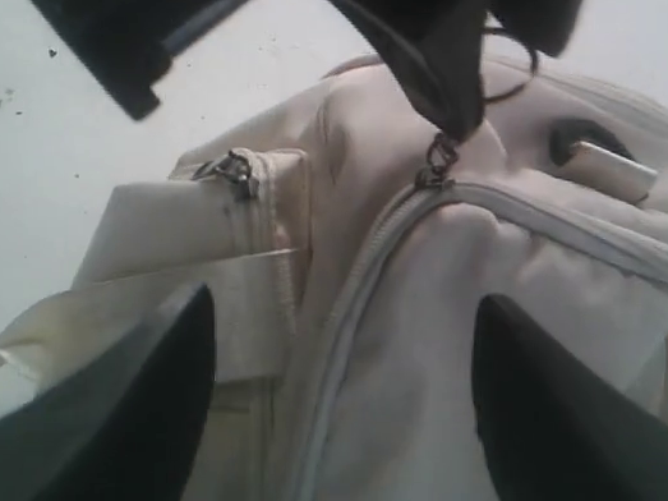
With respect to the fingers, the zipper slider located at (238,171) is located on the left.
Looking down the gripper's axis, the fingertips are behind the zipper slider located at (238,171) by 9.6 cm.
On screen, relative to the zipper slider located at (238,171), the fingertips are lower.
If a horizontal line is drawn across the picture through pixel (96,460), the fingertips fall above it.
